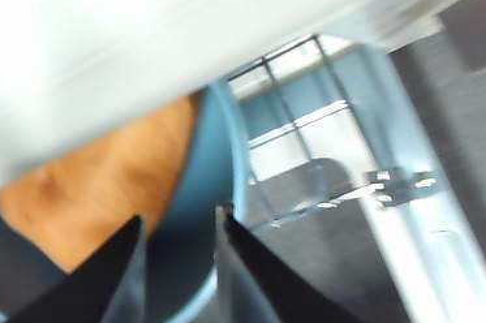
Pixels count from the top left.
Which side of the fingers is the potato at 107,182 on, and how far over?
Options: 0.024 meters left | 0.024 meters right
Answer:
0.024 meters left
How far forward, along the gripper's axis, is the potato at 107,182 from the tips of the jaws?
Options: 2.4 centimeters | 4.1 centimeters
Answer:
4.1 centimeters
